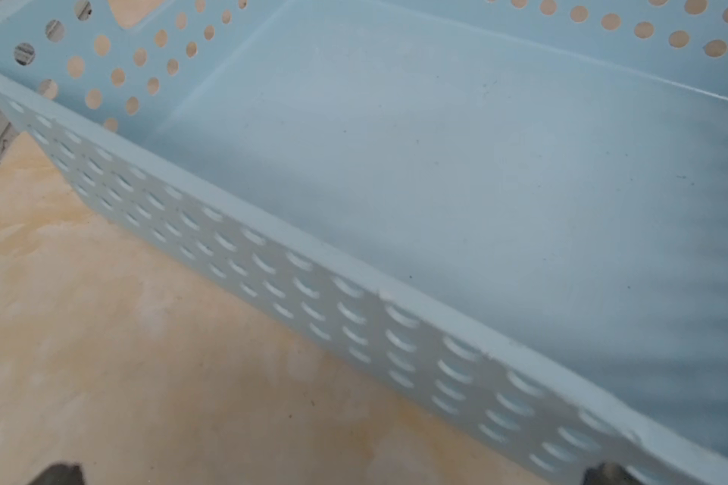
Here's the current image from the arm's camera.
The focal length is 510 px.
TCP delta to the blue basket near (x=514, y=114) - right by 94 millimeters; up by 9 millimeters; forward by 169 millimeters
